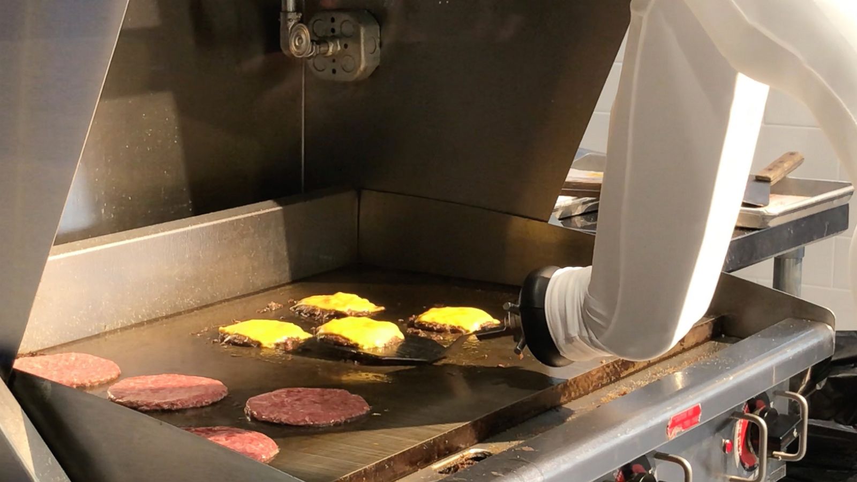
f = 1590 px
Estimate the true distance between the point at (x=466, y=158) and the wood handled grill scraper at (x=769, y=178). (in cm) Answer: The point at (x=466, y=158) and the wood handled grill scraper at (x=769, y=178) are 56.8 cm apart.
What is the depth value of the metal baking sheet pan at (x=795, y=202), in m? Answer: The distance from the camera to the metal baking sheet pan at (x=795, y=202) is 2.718 m.
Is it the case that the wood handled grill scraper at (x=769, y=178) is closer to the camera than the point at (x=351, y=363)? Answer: No
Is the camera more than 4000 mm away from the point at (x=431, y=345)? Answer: No
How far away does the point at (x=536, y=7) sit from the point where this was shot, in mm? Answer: The z-distance from the camera to the point at (x=536, y=7) is 2476 mm.
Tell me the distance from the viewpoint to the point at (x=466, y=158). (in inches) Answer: The point at (x=466, y=158) appears at a camera distance of 104.0 in.
